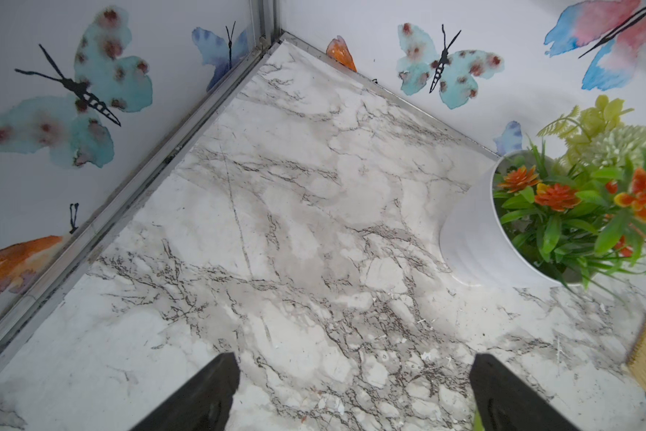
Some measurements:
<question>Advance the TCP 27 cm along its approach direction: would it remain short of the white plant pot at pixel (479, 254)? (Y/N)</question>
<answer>N.</answer>
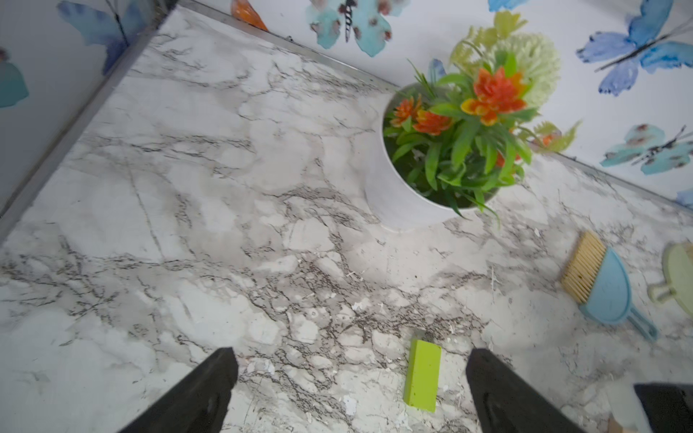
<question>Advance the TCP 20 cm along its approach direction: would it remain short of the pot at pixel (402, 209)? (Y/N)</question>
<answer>N.</answer>
